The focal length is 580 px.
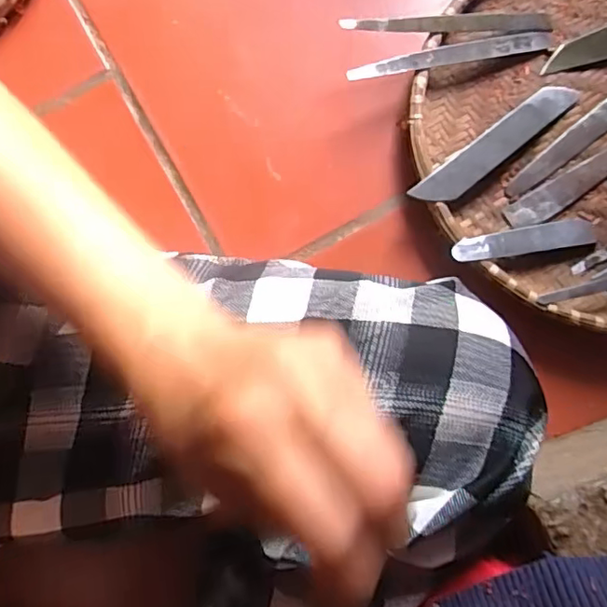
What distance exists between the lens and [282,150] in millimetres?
481

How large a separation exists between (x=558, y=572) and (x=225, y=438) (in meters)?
0.22

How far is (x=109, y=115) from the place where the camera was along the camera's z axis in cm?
53.9

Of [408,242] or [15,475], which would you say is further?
[408,242]

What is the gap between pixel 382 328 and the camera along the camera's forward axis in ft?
1.04

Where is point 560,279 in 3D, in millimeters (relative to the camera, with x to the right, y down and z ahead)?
(205, -20, 455)

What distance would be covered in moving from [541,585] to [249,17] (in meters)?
0.47

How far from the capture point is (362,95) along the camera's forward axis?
0.48 metres

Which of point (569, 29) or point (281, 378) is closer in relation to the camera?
point (281, 378)

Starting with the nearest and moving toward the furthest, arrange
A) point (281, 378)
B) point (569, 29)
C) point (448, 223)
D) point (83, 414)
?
point (281, 378) < point (83, 414) < point (448, 223) < point (569, 29)

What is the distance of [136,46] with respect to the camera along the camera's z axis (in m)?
0.49

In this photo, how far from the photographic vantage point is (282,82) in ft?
1.60

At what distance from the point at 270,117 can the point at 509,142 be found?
0.654 feet

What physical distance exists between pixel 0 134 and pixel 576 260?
1.348 ft

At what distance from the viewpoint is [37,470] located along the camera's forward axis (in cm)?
33.6

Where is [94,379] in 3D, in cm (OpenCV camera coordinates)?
(-11.5, 4.1, 32.7)

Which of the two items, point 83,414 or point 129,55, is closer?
point 83,414

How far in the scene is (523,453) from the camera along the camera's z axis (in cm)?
31.1

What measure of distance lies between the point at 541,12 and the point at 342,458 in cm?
47.8

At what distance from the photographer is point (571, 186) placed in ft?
1.53

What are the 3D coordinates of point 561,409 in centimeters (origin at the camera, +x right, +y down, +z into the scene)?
(20.1, 8.1, 45.3)

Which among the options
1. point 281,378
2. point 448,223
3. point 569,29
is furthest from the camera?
point 569,29

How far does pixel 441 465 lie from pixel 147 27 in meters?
0.43
